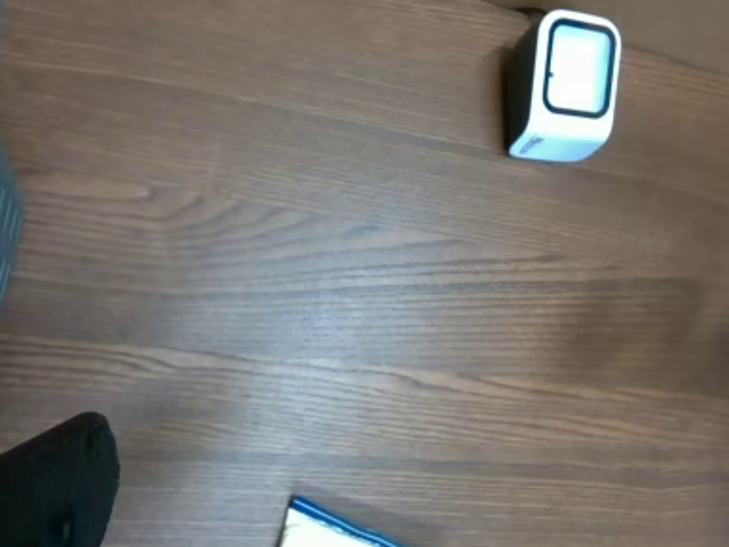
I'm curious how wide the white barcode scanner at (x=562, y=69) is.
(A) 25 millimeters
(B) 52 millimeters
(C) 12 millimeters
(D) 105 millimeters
(D)
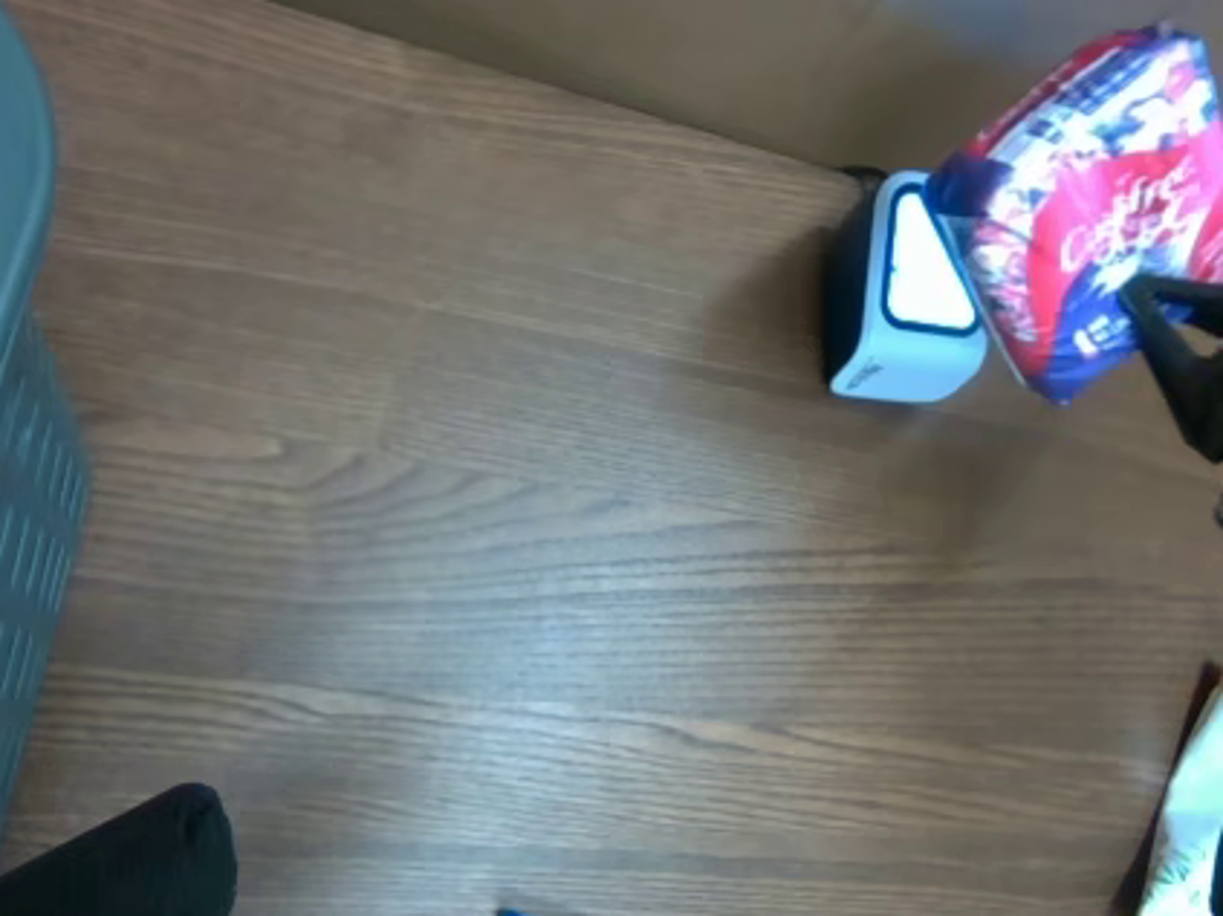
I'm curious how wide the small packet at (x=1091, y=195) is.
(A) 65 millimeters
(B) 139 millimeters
(B)
